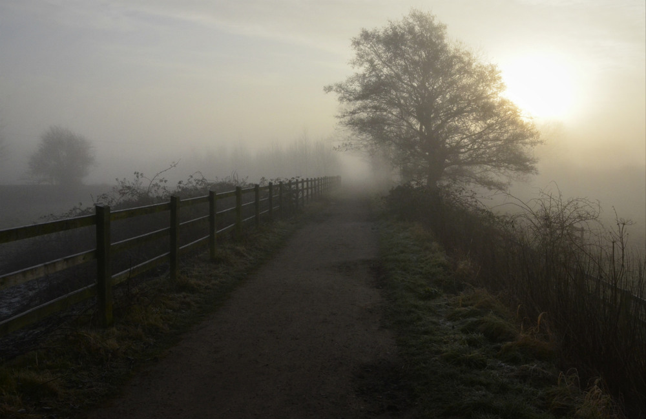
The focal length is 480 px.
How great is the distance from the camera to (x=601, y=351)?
14.2ft

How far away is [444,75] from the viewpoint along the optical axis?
23.2m

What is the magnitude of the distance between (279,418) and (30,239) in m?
14.7

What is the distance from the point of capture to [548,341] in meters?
4.88

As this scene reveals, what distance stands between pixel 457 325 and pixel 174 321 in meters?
3.42

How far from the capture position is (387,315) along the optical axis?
20.6 ft

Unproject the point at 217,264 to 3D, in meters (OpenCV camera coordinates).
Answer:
(-1.97, 1.02, 9.05)

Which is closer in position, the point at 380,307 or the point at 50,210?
the point at 380,307

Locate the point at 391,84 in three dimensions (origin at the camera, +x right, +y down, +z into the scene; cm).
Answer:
(335, -616, 2383)

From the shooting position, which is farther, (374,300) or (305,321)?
(374,300)

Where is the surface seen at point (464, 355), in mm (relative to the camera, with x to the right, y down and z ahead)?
(1351, 1398, 4641)

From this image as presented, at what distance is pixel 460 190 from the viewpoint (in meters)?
16.3

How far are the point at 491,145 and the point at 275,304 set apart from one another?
19303mm

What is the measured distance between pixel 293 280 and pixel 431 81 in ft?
58.8

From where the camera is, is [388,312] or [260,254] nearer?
[388,312]

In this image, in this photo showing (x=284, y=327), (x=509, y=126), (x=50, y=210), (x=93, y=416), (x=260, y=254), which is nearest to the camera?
(x=93, y=416)

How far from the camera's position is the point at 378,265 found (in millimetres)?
9680

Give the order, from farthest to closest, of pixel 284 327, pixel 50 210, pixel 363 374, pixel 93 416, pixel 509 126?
pixel 50 210 > pixel 509 126 > pixel 284 327 > pixel 363 374 > pixel 93 416

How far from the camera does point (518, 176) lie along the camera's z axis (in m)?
24.4

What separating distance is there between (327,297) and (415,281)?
5.41 feet

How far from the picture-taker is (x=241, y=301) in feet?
22.6

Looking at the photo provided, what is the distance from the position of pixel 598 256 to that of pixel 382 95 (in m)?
19.7

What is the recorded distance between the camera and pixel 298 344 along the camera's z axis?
203 inches
